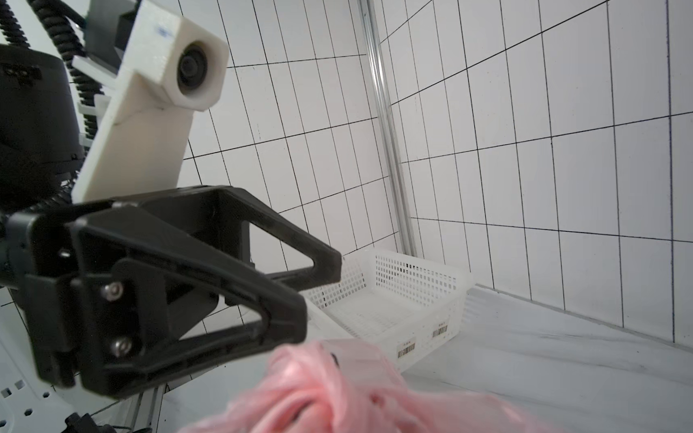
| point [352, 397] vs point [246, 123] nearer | Point [352, 397]. |
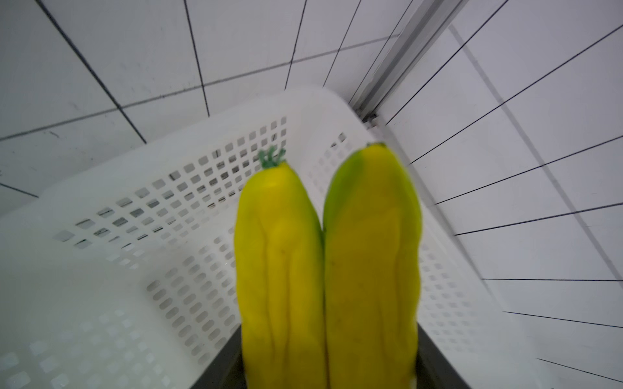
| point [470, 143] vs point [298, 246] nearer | Point [298, 246]. |
